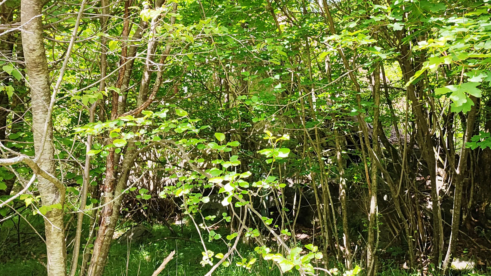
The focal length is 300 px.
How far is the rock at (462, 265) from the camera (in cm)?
420.3
